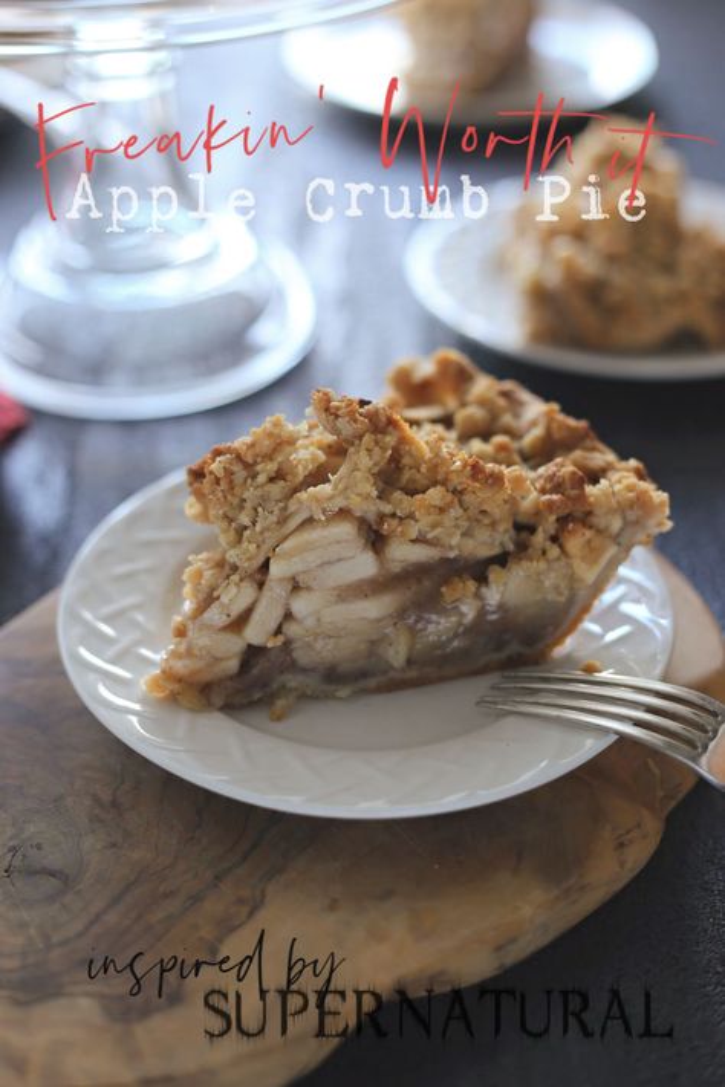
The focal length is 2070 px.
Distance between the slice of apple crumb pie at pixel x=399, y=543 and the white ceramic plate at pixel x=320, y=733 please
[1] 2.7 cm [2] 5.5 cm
2
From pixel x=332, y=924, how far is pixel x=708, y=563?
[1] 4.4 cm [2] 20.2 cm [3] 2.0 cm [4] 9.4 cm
2
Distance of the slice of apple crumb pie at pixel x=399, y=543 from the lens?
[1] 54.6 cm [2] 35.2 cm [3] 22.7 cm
1
